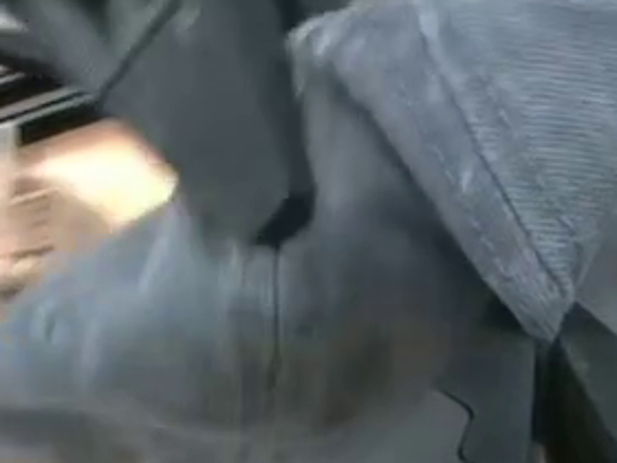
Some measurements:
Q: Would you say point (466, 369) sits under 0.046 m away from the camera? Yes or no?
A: no
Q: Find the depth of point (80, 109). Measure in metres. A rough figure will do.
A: ~0.56 m
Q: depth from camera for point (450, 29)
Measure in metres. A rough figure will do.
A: ~0.10 m
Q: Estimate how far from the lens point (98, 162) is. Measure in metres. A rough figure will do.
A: ~0.54 m
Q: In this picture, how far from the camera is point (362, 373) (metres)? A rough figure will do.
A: ~0.11 m
